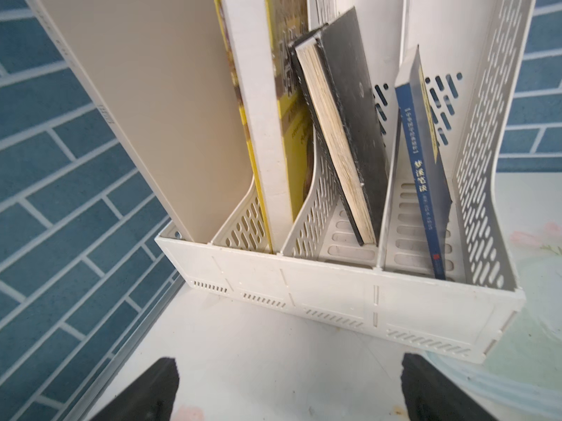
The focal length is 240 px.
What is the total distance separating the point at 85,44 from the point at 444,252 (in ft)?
1.180

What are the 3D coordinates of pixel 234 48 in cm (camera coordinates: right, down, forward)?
(-3.3, -10.8, 17.7)

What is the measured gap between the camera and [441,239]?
223 millimetres

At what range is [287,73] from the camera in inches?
8.01

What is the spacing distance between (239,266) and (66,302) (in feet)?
0.737

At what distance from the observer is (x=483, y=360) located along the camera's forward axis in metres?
0.176

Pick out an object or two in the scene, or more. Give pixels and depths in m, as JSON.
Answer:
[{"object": "cream slotted file holder", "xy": [341, 287], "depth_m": 0.188}]

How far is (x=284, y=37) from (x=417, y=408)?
0.227 m

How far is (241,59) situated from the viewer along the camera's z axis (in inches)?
7.04

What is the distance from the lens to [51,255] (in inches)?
10.63

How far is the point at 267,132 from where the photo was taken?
20.5cm

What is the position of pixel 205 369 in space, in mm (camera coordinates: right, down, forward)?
(-77, 153, 235)

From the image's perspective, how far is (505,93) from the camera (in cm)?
19.4

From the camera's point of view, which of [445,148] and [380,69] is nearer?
[380,69]

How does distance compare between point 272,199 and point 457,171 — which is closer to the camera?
point 272,199

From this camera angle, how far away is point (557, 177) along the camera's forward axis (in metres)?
0.307

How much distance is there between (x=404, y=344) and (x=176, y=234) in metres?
0.272

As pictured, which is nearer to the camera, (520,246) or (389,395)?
(389,395)
